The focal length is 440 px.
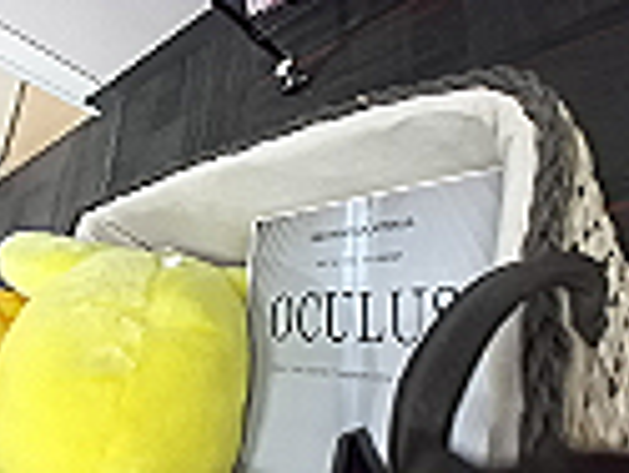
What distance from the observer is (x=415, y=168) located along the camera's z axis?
0.222 meters

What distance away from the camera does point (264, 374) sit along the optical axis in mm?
251

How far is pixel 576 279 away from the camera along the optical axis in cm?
12.9

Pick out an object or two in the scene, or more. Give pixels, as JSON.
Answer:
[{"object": "white box", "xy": [364, 314]}, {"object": "yellow plush toy", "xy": [108, 364]}]

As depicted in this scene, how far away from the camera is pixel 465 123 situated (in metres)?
0.186

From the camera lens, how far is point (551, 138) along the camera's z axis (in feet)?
0.520

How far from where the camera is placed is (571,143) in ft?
0.525
